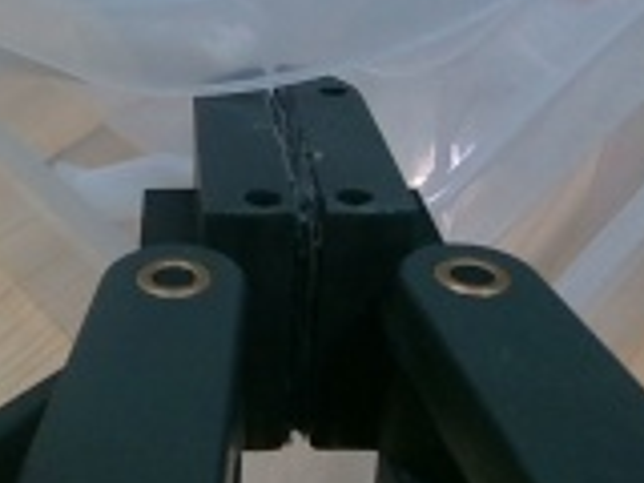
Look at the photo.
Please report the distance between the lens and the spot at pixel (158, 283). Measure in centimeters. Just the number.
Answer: 8
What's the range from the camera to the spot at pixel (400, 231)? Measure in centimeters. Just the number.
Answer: 9
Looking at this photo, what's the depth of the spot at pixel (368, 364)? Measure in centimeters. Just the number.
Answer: 9
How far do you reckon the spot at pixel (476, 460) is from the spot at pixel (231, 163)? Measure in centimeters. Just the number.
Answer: 4
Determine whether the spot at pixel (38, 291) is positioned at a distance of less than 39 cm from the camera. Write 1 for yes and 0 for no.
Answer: 1
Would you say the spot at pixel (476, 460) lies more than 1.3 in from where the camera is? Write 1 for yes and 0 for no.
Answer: 1
